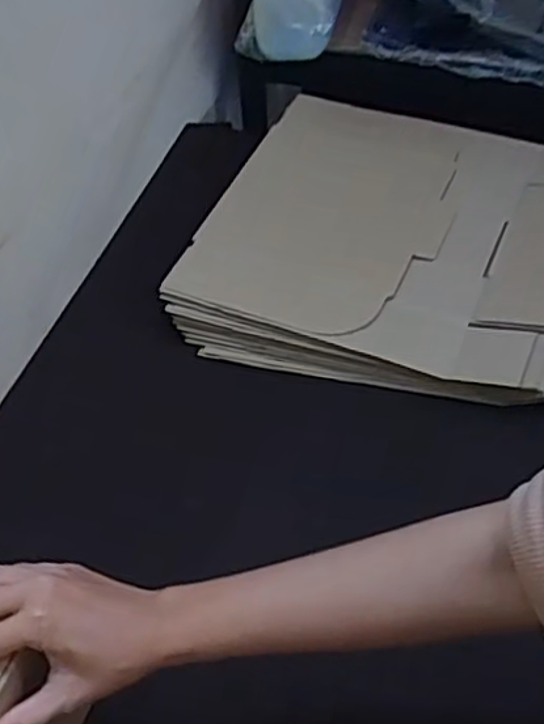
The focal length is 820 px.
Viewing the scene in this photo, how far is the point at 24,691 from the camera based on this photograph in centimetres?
42.1

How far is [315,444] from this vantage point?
2.283 feet

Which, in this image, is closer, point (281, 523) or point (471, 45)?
point (281, 523)

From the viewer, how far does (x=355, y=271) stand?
0.80 metres

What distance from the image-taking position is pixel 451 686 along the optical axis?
1.766ft

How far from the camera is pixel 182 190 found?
0.93m

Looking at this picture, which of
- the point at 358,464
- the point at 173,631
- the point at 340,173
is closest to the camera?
the point at 173,631

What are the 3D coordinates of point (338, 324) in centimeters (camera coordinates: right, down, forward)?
(6.0, -3.3, 75.5)

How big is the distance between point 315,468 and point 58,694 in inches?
12.98

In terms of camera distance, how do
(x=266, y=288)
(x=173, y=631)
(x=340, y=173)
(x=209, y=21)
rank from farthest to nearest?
(x=209, y=21), (x=340, y=173), (x=266, y=288), (x=173, y=631)

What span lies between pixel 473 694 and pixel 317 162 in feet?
1.89

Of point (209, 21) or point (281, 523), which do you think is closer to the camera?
point (281, 523)

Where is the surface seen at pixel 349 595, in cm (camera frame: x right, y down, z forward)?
(4.2, 12.6, 43.6)

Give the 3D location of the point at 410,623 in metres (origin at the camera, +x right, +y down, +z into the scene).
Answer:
(0.074, 0.139, 0.431)

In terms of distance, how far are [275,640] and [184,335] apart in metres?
0.41

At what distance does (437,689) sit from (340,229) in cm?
46.1

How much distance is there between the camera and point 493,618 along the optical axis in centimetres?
42.5

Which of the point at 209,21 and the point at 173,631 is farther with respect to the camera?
the point at 209,21

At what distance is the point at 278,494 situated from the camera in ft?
2.31

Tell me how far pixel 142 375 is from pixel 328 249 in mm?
224

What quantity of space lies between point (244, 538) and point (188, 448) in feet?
0.31

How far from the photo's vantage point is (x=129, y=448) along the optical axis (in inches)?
27.13

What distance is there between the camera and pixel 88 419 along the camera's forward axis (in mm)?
689
